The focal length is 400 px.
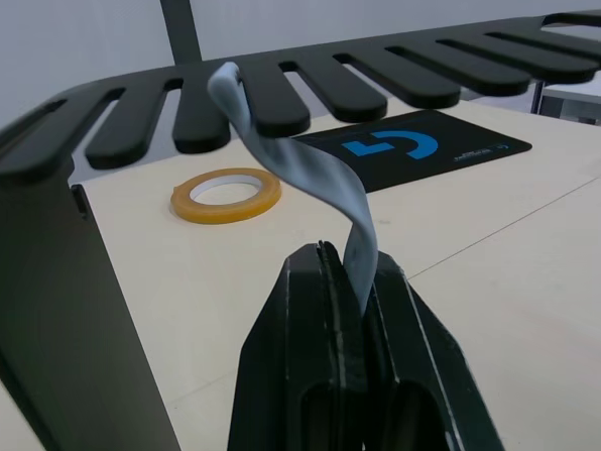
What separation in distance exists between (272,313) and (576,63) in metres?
0.07

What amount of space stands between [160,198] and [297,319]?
0.44 m

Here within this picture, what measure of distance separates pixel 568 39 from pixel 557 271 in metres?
0.24

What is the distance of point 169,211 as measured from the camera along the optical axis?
0.43 m

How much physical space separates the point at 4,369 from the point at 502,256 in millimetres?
304

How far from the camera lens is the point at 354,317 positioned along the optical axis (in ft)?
0.21

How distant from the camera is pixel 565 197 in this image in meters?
0.36

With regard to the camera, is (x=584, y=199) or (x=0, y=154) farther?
(x=584, y=199)

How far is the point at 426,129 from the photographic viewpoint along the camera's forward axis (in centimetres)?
53.8

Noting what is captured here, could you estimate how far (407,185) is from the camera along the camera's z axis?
0.41 m

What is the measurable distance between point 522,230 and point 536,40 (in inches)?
10.97

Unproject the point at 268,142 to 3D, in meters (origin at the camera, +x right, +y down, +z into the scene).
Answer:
(-0.005, -0.014, 0.067)

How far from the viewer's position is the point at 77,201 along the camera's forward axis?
0.281 feet

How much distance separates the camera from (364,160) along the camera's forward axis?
18.37 inches

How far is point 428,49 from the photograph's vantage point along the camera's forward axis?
0.08 metres

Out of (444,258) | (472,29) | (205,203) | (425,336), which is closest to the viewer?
(425,336)

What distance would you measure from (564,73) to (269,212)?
33.9cm

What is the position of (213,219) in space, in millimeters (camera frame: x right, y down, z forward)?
(-85, -6, 387)

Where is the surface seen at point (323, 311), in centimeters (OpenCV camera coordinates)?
(0.4, 1.4, 6.4)

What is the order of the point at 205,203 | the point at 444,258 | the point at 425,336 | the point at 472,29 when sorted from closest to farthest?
the point at 425,336, the point at 472,29, the point at 444,258, the point at 205,203

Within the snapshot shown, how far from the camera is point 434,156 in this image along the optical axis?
459mm

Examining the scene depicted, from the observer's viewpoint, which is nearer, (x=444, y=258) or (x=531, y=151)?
(x=444, y=258)
